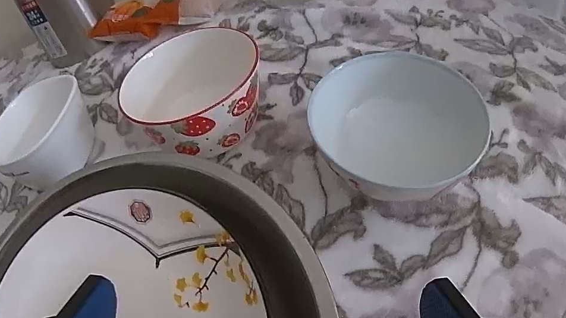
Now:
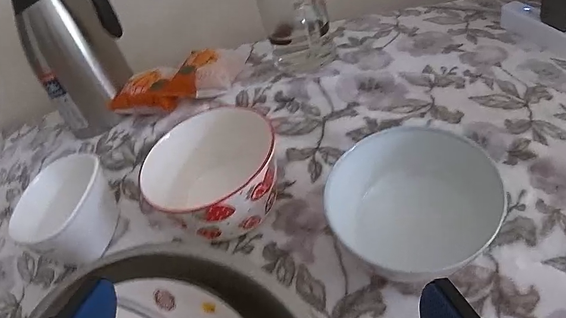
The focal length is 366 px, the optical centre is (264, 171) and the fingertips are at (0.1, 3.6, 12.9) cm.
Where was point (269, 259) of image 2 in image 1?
[248, 178]
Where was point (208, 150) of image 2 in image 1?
[189, 70]
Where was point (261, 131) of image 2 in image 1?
[246, 47]
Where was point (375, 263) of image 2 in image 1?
[357, 176]
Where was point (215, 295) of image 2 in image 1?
[193, 203]
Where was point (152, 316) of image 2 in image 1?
[126, 230]
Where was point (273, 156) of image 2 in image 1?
[255, 74]
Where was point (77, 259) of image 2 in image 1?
[51, 181]
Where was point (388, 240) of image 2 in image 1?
[370, 156]
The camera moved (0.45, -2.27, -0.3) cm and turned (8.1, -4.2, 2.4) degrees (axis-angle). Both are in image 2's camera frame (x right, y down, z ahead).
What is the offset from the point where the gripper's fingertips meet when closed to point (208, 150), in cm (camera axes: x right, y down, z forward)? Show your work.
Match in image 1: (189, 70)
Lens distortion: too large to triangulate
Depth by eye: about 33.3 cm
Right of the camera = (x - centre x) * depth / focal length = (208 - 264) * 33.3 / 366 = -5.1 cm
Down from the camera = (y - centre y) * depth / focal length = (150 - 171) * 33.3 / 366 = -1.9 cm
Offset = (right, down, depth) - fingertips = (-5.1, -1.9, 33.3) - (0.1, 3.6, 12.9) = (-5.2, -5.5, 20.4) cm
Between the fingers? no
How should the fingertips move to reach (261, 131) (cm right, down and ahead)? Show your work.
Match in image 1: (246, 47)
Lens distortion: too large to triangulate
Depth by eye: about 29.1 cm
Right of the camera = (x - centre x) * depth / focal length = (261 - 264) * 29.1 / 366 = -0.2 cm
Down from the camera = (y - centre y) * depth / focal length = (131 - 171) * 29.1 / 366 = -3.2 cm
Offset = (right, down, depth) - fingertips = (-0.2, -3.2, 29.1) - (0.1, 3.6, 12.9) = (-0.3, -6.8, 16.2) cm
Between the fingers? no
